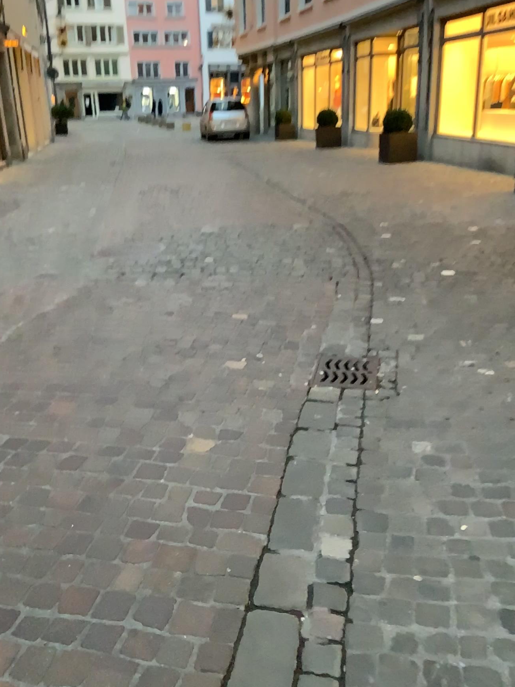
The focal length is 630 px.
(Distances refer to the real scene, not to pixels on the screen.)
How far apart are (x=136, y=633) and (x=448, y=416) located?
1654 millimetres

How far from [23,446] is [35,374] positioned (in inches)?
30.0

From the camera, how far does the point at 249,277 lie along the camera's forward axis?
477 cm

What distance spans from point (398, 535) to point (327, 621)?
441 millimetres

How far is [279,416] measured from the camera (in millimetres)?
2795

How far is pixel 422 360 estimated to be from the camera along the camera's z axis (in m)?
3.39

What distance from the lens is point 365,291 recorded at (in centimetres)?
449

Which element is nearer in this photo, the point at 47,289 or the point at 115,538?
the point at 115,538

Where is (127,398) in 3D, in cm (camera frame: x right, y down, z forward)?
(-61, 26, 296)

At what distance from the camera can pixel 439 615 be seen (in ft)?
5.56

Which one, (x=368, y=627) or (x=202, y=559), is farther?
(x=202, y=559)

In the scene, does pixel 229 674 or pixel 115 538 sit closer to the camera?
pixel 229 674

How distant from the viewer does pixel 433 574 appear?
6.04ft

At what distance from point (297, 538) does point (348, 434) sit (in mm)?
723

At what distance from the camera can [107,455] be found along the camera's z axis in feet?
8.15

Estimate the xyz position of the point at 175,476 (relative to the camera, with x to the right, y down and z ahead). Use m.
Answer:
(-0.30, 0.49, 2.35)

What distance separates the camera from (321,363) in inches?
133

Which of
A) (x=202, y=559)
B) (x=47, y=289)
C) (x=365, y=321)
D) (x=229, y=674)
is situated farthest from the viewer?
(x=47, y=289)

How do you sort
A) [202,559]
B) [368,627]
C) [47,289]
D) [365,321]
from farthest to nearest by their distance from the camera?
[47,289] > [365,321] > [202,559] > [368,627]

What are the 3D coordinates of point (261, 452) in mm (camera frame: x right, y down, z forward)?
(16, 430, 2508)

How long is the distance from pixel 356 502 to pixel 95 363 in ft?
5.74

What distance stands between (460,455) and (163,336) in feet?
6.36

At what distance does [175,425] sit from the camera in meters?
2.71
